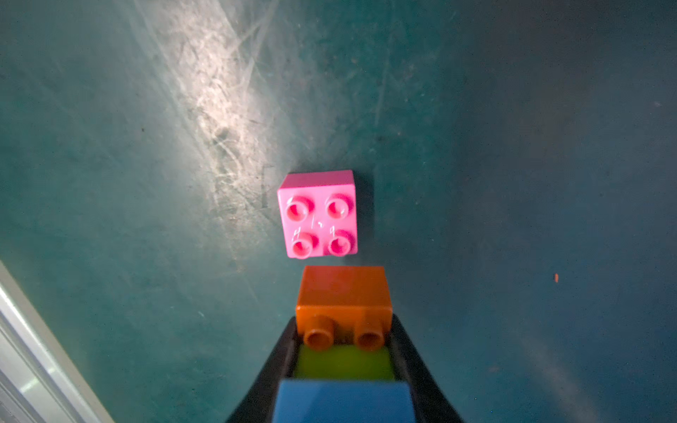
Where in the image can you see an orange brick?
[342,292]

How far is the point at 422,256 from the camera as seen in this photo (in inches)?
5.15

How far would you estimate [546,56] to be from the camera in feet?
0.317

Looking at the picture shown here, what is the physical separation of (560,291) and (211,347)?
0.220 m

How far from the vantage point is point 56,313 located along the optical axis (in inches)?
5.60

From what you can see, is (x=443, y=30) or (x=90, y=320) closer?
(x=443, y=30)

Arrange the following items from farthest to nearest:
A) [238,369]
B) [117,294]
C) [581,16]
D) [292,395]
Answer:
[238,369], [117,294], [581,16], [292,395]

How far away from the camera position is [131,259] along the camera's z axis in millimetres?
129

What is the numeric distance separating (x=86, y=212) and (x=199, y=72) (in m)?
0.090

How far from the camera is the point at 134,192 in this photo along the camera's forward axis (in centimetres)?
11.5

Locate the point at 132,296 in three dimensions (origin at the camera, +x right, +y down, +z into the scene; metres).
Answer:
(-0.119, 0.050, 0.138)

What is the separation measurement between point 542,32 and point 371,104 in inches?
2.79

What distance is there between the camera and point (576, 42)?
3.73 inches

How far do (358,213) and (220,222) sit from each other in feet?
0.231

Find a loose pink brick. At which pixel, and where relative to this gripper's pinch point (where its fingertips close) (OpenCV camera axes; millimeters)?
(318, 214), offset (-13, -47, 4)

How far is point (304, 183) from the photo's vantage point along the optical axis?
10.0 centimetres

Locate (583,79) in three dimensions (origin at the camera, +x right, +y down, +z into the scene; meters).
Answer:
(0.104, -0.049, 0.100)

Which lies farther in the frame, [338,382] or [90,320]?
[90,320]

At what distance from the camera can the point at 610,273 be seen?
0.452 ft
